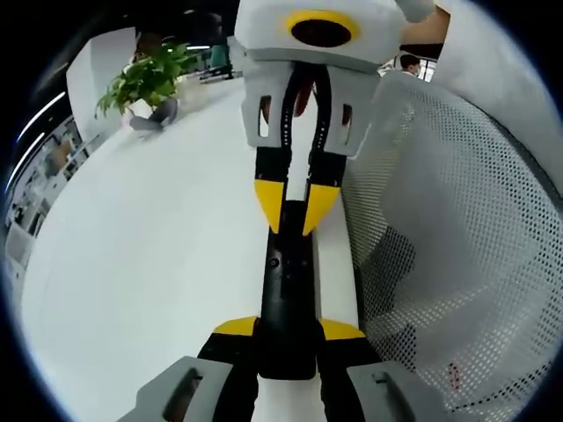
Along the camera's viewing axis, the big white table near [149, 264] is 5.9 inches out.
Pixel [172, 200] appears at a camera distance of 8.1 inches.
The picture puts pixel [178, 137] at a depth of 13.3 inches.
